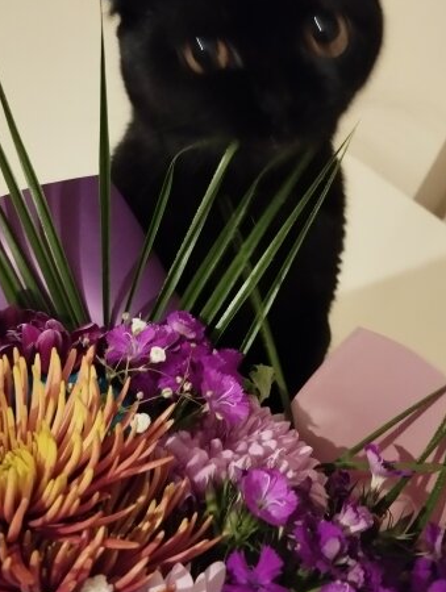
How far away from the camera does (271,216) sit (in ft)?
1.52

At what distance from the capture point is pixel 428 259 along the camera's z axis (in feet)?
2.61

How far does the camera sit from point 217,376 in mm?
394

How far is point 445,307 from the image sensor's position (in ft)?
2.51

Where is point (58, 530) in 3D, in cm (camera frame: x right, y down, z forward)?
(-6, 9, 30)

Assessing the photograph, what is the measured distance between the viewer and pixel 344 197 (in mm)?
721

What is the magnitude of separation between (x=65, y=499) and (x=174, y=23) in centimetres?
34

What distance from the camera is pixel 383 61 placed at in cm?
62

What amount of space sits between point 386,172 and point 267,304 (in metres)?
0.38

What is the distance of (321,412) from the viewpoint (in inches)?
18.5

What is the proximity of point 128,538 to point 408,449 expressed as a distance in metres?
0.21

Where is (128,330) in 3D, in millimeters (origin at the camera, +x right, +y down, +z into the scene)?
(-51, 19, 408)

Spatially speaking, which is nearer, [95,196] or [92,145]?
[95,196]

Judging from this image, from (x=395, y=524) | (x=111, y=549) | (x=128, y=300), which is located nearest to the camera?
(x=111, y=549)

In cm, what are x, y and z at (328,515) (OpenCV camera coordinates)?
(5, 11, 37)

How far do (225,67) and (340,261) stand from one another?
0.91 feet

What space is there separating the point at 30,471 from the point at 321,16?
1.22ft

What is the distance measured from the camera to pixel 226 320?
1.51 feet

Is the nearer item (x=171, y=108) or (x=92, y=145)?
(x=171, y=108)

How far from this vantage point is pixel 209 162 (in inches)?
21.6

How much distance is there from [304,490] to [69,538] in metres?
0.13

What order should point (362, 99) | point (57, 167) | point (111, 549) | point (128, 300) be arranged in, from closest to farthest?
1. point (111, 549)
2. point (128, 300)
3. point (362, 99)
4. point (57, 167)

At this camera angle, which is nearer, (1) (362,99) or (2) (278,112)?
(2) (278,112)
